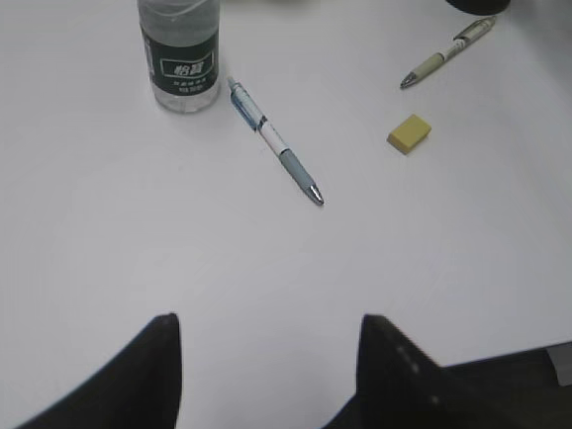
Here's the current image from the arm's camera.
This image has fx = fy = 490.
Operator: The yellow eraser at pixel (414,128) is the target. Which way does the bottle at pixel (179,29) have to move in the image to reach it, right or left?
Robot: right
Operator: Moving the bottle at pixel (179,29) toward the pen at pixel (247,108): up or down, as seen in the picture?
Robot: down
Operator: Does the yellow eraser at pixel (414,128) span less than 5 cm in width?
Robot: yes
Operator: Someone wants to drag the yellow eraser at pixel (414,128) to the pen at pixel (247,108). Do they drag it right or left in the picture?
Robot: left
